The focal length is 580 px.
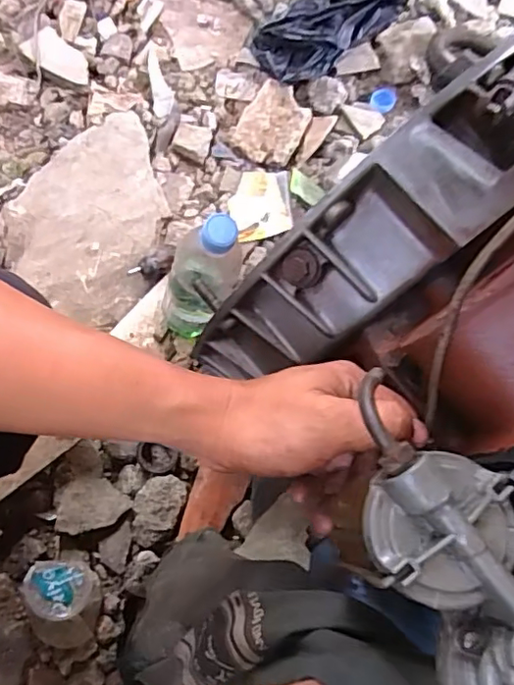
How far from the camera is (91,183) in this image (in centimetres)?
76.3

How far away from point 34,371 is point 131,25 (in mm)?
791

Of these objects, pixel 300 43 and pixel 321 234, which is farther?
pixel 300 43

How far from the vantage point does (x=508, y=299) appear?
268 mm

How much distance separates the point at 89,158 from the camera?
77.7 cm

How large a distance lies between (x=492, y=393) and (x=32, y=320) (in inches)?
8.65

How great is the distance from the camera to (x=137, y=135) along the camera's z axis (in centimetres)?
80.1

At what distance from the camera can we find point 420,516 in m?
0.216

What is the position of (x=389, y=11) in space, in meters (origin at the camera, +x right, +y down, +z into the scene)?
(0.164, -0.429, 0.840)

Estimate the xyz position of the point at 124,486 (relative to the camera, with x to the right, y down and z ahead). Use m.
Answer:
(-0.158, 0.170, 0.650)

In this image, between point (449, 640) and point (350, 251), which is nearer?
point (449, 640)

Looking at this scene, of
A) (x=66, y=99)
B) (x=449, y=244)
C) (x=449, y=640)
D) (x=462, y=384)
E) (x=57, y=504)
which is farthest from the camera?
(x=66, y=99)

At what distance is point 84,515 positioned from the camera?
0.612 m

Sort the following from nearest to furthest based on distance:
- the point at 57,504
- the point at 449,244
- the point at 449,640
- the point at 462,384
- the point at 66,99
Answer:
the point at 449,640 → the point at 462,384 → the point at 449,244 → the point at 57,504 → the point at 66,99

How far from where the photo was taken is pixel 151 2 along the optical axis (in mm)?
908

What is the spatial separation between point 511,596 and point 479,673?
0.035m

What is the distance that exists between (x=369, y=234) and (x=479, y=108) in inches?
3.14

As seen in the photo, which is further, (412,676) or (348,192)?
(348,192)

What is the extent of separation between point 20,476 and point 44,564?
0.333 ft

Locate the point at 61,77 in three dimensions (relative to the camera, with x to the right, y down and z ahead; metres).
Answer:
(-0.282, -0.372, 0.821)

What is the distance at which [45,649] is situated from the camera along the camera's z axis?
0.574 meters

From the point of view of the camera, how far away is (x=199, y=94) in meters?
0.870

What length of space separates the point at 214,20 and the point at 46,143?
330mm
